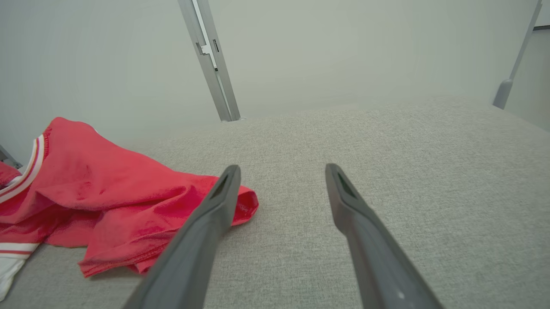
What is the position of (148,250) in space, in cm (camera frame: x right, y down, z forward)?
(-10.2, 7.8, 17.0)

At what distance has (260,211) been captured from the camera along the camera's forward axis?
222 millimetres

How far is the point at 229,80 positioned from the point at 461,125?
0.614 m

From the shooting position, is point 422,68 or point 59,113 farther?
point 59,113

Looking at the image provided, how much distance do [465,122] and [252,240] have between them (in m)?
0.341

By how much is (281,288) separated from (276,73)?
0.640 meters

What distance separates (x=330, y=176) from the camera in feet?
0.328

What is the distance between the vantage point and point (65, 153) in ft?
0.738

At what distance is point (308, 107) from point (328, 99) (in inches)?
2.87

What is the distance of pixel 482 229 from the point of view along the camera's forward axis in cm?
16.8

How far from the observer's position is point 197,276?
0.062 metres

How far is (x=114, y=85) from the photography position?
709 mm

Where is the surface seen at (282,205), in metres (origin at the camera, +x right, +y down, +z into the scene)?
(0.009, 0.054, 0.224)

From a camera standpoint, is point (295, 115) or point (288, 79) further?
point (288, 79)

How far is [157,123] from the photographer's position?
2.587 feet

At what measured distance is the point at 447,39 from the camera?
2.044ft

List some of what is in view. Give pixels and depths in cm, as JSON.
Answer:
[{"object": "garment", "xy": [107, 197], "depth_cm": 20.8}]

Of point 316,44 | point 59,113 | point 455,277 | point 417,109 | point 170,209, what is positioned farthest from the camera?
point 59,113
